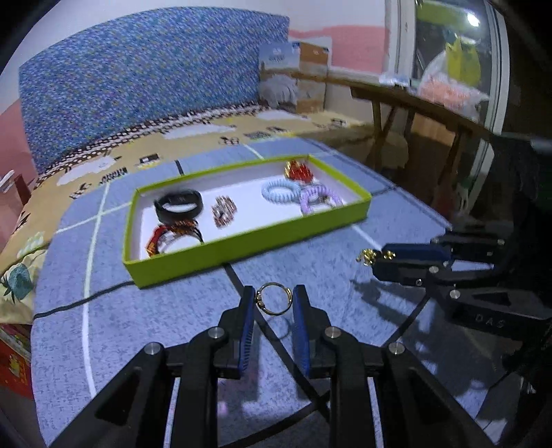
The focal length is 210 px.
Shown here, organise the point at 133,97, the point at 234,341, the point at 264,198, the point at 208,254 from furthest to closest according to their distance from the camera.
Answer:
the point at 133,97 → the point at 264,198 → the point at 208,254 → the point at 234,341

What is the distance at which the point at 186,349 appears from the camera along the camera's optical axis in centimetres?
6.8

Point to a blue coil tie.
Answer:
(278, 190)

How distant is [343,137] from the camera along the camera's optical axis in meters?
0.767

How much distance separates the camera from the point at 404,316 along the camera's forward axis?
0.503 ft

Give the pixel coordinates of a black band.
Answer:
(178, 206)

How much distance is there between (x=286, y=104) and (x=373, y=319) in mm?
1407

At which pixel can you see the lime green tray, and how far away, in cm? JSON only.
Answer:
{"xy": [241, 246], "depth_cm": 19.1}

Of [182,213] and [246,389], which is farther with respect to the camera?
[182,213]

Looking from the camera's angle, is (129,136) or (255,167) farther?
(129,136)

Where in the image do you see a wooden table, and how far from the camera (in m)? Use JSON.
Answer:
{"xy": [429, 106], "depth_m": 0.307}

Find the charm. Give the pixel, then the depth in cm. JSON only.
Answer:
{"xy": [374, 256], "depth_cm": 15.2}

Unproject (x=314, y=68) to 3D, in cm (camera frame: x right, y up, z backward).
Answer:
(26.9, 109.1, -103.1)

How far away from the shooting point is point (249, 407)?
0.103 metres

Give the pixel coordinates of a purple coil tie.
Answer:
(318, 202)

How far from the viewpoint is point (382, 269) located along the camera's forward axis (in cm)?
14.1

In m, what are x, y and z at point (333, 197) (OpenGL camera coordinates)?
(0.079, 0.051, -0.267)

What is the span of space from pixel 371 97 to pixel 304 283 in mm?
633

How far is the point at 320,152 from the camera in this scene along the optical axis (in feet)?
1.433

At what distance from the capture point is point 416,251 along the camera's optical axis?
0.138 metres

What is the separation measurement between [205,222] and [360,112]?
1375mm

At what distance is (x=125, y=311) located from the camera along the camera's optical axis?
5.77 inches

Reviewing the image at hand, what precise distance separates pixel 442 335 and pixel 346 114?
1.483m
